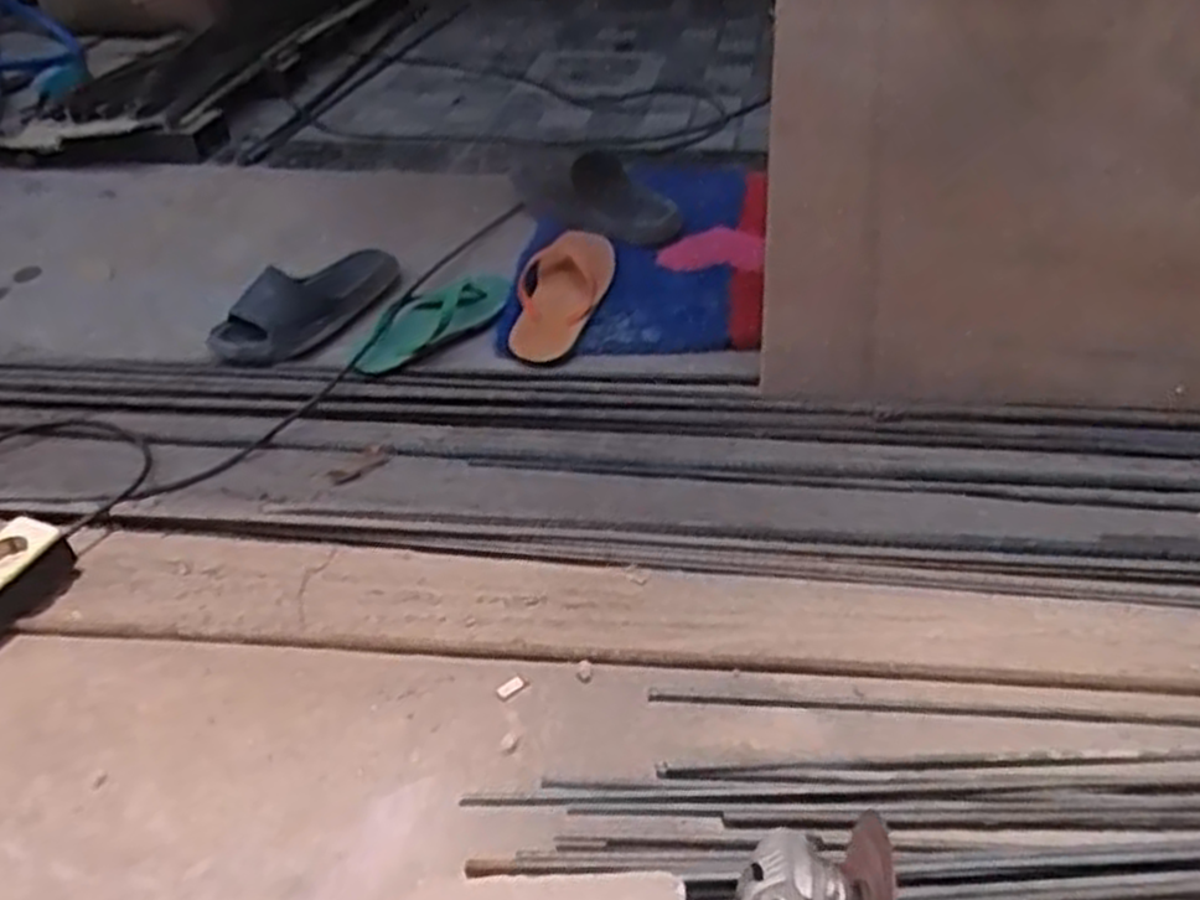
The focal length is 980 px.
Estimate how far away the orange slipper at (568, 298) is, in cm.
121.8
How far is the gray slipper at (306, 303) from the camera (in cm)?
123.5
